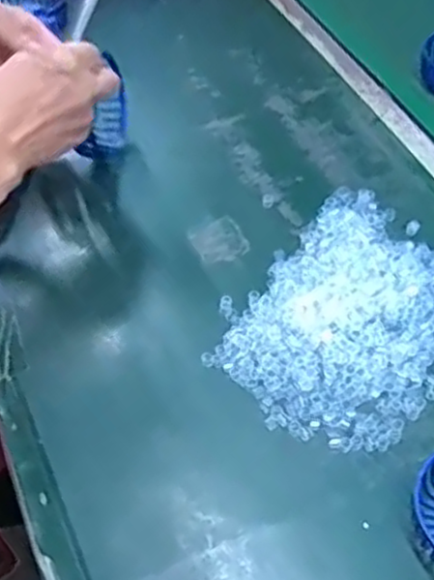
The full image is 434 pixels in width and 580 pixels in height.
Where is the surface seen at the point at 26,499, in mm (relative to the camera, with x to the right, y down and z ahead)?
(-128, 140, 466)

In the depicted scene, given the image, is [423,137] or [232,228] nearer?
[232,228]

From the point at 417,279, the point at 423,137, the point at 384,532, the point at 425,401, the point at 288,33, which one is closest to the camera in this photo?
the point at 384,532

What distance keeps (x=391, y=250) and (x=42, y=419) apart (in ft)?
0.990

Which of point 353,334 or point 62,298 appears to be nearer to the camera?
point 353,334

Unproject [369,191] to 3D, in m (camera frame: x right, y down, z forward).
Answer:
(0.131, -0.083, 0.638)

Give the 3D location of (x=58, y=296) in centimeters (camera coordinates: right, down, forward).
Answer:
(-13.8, 0.7, 62.6)

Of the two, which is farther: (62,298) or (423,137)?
(423,137)

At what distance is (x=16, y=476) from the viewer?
47.9 centimetres

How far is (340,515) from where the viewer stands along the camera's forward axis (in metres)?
0.456

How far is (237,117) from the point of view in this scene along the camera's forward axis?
0.719 meters

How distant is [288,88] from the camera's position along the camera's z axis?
73.3 cm

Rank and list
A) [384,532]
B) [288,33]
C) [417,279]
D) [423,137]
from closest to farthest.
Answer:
[384,532]
[417,279]
[423,137]
[288,33]

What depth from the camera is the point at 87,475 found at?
1.581ft

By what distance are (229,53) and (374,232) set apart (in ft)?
0.923

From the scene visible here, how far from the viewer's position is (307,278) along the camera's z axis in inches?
22.25

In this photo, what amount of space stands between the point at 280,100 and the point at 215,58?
0.298ft

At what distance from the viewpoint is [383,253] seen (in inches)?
22.86

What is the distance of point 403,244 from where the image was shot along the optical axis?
1.943 ft

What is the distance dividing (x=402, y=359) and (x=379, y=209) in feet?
0.500

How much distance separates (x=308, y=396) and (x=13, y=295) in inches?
10.30

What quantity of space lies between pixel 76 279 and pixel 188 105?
21.1 centimetres

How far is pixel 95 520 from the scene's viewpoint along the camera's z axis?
1.500 feet
